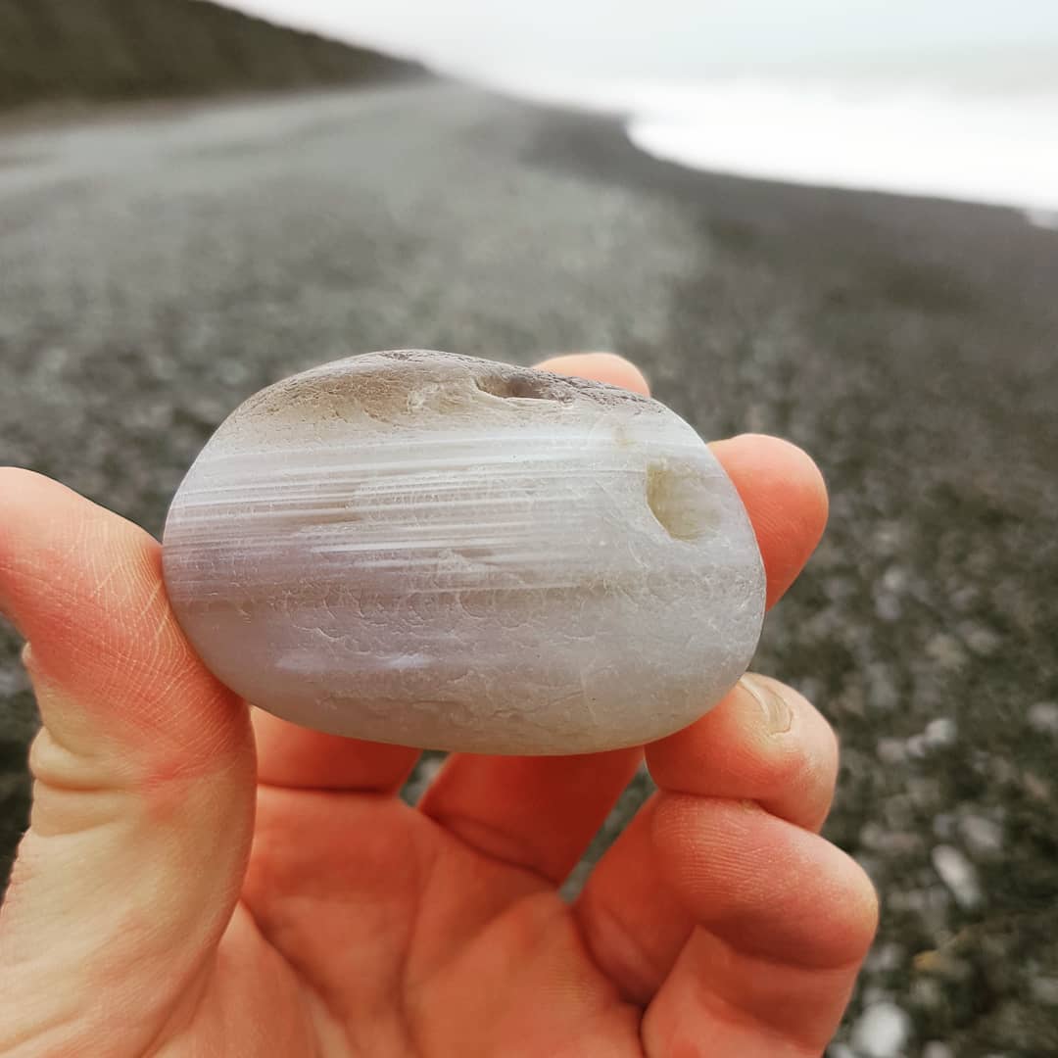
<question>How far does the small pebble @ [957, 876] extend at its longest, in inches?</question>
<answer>1.3 in</answer>
